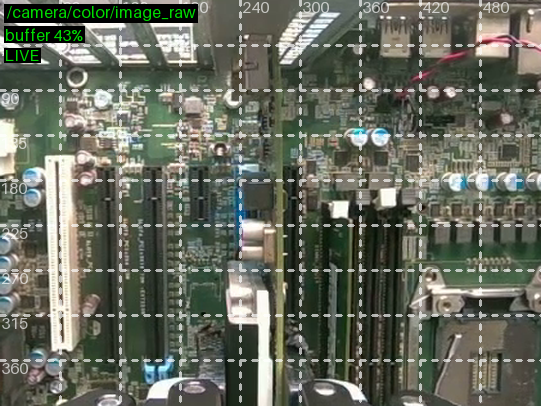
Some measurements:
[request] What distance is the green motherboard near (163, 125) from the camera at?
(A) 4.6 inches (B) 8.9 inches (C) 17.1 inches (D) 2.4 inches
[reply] B
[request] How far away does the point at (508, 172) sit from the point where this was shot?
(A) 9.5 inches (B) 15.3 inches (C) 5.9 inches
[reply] A
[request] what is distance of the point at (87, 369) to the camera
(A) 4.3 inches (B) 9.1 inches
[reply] B
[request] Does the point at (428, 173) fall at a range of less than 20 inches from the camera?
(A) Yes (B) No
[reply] A
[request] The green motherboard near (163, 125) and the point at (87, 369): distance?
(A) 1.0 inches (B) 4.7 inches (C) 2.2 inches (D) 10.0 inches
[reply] B
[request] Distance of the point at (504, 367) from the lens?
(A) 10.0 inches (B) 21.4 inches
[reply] A
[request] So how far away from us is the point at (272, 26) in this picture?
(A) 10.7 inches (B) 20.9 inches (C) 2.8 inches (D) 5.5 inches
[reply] D
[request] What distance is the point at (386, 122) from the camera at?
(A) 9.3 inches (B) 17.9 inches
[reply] A
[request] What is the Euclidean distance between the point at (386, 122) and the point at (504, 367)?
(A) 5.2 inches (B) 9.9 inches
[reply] A
